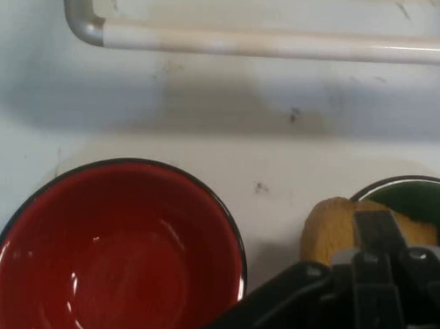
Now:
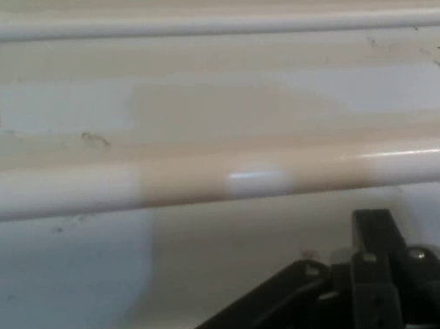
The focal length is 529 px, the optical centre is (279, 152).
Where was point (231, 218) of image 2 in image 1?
[251, 84]
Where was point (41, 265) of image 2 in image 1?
[142, 94]
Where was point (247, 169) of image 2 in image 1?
[268, 41]
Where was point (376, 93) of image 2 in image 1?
[353, 19]
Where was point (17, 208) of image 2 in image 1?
[168, 44]
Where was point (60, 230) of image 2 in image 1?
[152, 76]
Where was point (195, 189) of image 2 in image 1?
[244, 47]
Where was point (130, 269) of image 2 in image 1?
[191, 103]
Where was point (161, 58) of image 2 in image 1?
out of view
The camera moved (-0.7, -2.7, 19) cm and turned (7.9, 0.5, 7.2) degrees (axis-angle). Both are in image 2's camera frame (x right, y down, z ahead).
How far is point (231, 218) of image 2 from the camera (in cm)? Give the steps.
In image 1: (251, 84)
Lens distortion: small
Corrected for the turn = (251, 84) rotated by (-7.9, -0.5, -7.2) degrees = (243, 161)
Parallax in y = 161 - 218 = -57 px
Pixels from centre = 161 - 152 = 9 px
Depth = (focal length * move down - pixels from centre * move ahead) / parallax = (529 * (-2.7) - 9 * 19) / (-57) = (-1428.3 - 171) / (-57) = -1599.3 / (-57) = 28.1 cm
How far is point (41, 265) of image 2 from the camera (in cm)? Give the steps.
In image 1: (142, 94)
Lens distortion: small
Corrected for the turn = (142, 94) rotated by (-7.9, -0.5, -7.2) degrees = (136, 185)
Parallax in x = 136 - 41 = 95 px
Pixels from centre = 136 - 279 = -143 px
Depth = (focal length * move right - pixels from centre * move ahead) / parallax = (529 * (-0.7) - (-143) * 19) / 95 = (-370.3 - (-2717)) / 95 = 2346.7 / 95 = 24.7 cm
